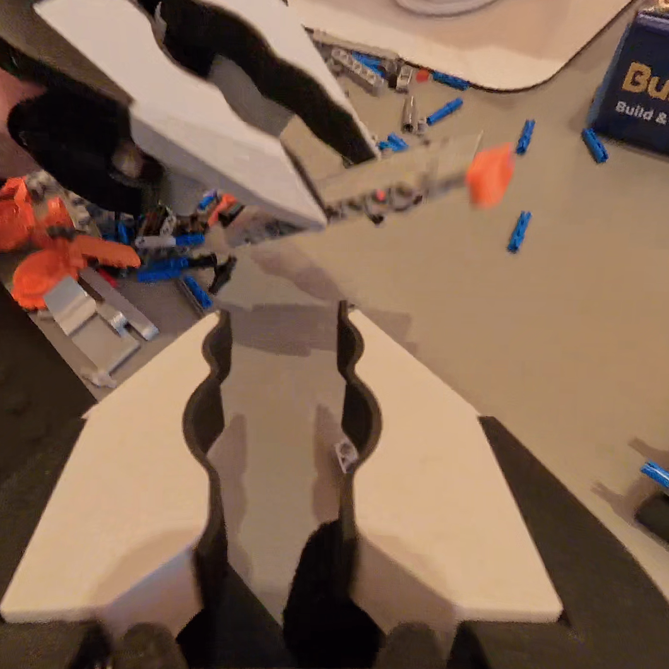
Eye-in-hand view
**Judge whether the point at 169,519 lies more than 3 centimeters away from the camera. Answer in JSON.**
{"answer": true}

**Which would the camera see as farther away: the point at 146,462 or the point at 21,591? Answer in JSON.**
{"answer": "point at 146,462"}

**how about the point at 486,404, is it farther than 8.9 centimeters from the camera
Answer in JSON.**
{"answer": true}

